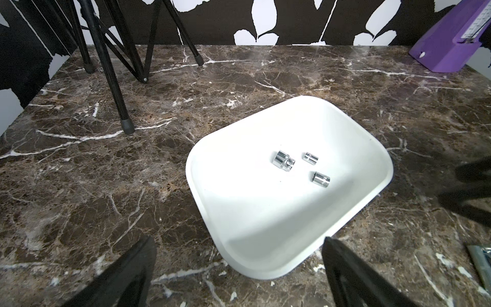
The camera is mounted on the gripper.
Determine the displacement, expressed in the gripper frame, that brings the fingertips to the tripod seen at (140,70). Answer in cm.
Left: 20.8 cm, up: 6.2 cm, forward: 32.5 cm
